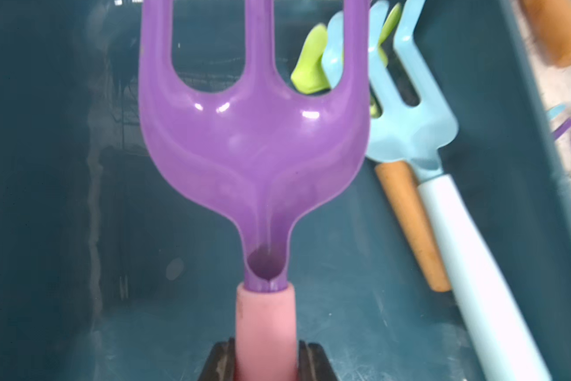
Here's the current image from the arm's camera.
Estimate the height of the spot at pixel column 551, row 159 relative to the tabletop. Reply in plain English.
Relative to the tabletop, the height of the spot at pixel column 551, row 159 is 6.9 centimeters.
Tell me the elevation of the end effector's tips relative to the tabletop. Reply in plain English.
The fingertips are 8.6 centimeters off the tabletop.
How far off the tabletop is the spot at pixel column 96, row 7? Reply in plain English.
Measured up from the tabletop, the spot at pixel column 96, row 7 is at 1.8 centimeters.
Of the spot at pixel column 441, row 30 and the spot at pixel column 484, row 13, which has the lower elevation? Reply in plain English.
The one that's lower is the spot at pixel column 441, row 30.
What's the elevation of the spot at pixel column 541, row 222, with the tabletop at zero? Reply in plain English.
The spot at pixel column 541, row 222 is 5.7 centimeters above the tabletop.
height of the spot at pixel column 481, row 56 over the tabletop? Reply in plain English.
Relative to the tabletop, the height of the spot at pixel column 481, row 56 is 5.4 centimeters.
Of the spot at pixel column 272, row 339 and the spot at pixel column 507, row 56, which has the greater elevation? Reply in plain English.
Of the spot at pixel column 272, row 339 and the spot at pixel column 507, row 56, the spot at pixel column 272, row 339 is higher.
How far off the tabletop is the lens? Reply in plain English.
The lens's height over the tabletop is 18.9 centimeters.
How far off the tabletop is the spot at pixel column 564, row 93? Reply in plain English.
Measured up from the tabletop, the spot at pixel column 564, row 93 is at 0.0 centimeters.
